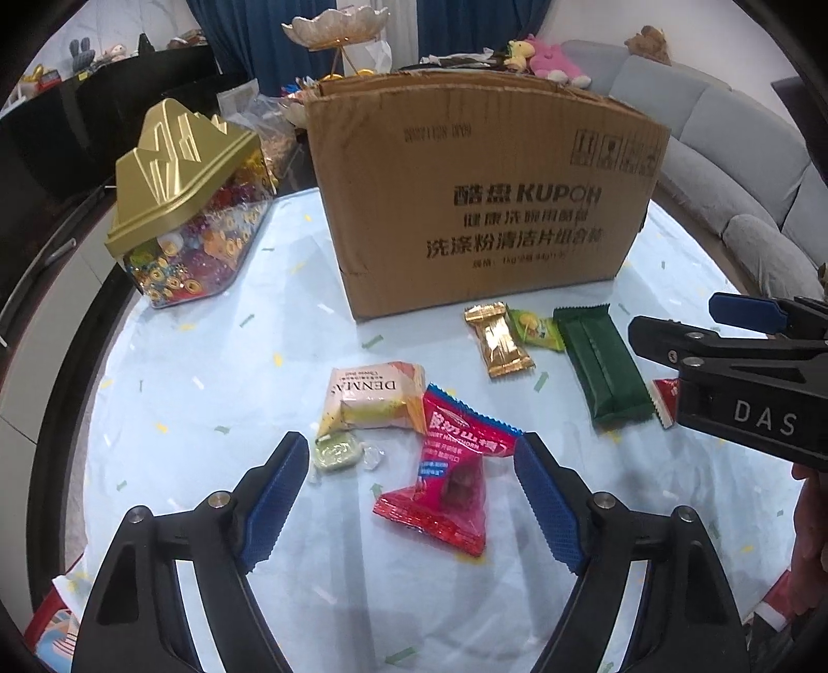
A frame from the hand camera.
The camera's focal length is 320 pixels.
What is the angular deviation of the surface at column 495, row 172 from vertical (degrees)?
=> approx. 1 deg
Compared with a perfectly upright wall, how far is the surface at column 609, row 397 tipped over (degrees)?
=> approx. 85 deg
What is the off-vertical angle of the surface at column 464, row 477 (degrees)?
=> approx. 43 deg
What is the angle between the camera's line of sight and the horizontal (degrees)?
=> approx. 52 deg
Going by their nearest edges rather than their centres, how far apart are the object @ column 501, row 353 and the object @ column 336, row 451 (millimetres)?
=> approx. 88 mm
